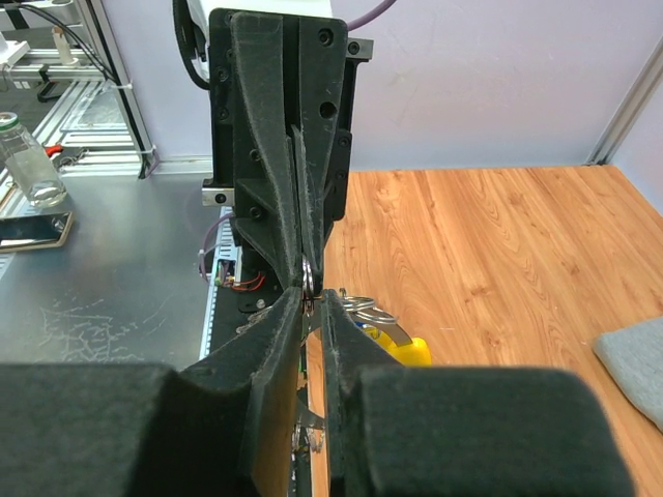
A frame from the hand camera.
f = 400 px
| less depth (the surface at (636, 240) vs the surface at (462, 325)) | the surface at (462, 325) |
| the surface at (410, 288) depth from viewpoint | 0.651 m |
| distance from camera to the surface at (465, 186) | 0.831 m |
| camera depth of the surface at (481, 357) | 0.570 m |
| viewer distance to the surface at (642, 294) | 0.653 m |
| the surface at (601, 383) distance to camera | 0.540 m |
| the surface at (410, 288) distance from the surface at (642, 294) | 0.382 m |
